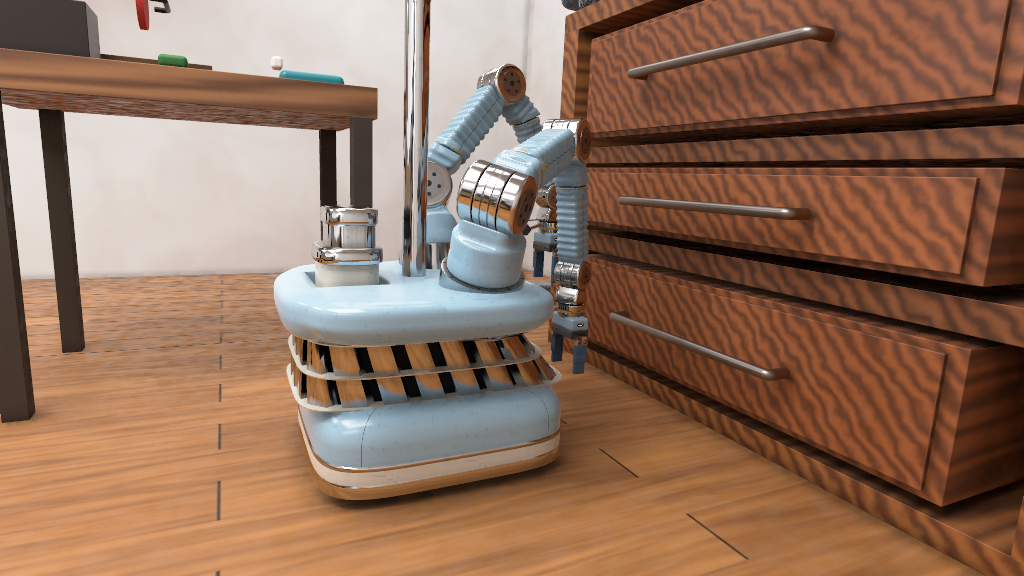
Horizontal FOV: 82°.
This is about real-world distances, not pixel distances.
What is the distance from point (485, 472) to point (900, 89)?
987 millimetres

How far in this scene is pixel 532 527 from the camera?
0.999m

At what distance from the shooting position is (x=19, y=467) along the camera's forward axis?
1.123 m

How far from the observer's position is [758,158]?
51.77 inches

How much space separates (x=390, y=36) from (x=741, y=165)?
2518 millimetres

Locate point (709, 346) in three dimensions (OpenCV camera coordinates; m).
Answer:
(0.474, 0.141, 1.418)

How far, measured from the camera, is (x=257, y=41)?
3.117 m

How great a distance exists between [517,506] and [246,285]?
2.367 m

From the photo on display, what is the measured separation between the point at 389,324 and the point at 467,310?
13.4cm

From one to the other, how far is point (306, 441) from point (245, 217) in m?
2.449

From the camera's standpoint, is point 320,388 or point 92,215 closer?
point 320,388

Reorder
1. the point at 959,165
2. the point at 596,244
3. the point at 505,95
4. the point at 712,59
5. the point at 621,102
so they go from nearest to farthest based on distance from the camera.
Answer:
1. the point at 959,165
2. the point at 712,59
3. the point at 505,95
4. the point at 621,102
5. the point at 596,244

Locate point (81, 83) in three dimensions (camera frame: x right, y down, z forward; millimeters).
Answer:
(-936, -445, 1284)

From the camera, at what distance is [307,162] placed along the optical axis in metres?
3.331

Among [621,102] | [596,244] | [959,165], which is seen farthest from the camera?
[596,244]

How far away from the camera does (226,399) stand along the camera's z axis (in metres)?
1.495

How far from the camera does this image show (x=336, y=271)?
3.526 ft

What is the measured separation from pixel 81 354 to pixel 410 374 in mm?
1355

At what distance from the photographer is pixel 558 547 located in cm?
94.8

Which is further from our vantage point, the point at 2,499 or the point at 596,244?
the point at 596,244

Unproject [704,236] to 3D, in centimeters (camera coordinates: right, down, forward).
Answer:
(46.2, -12.4, 141.8)

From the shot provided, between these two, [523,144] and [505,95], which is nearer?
[523,144]

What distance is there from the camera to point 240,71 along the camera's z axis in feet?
10.197
